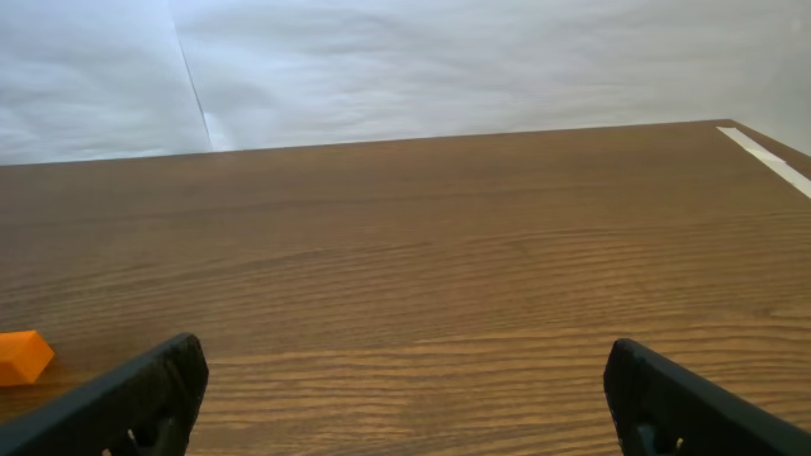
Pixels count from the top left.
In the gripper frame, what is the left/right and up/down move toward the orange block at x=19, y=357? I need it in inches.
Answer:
10.4 in left, 5.3 in down.
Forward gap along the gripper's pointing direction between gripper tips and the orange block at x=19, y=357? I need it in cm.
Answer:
12.9 cm.
